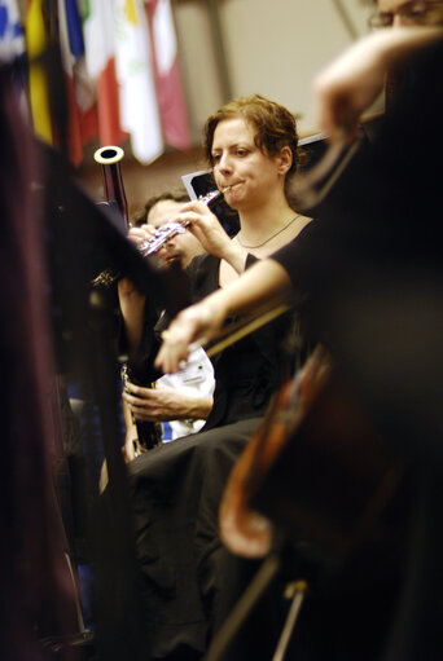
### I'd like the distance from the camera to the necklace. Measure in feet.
7.1

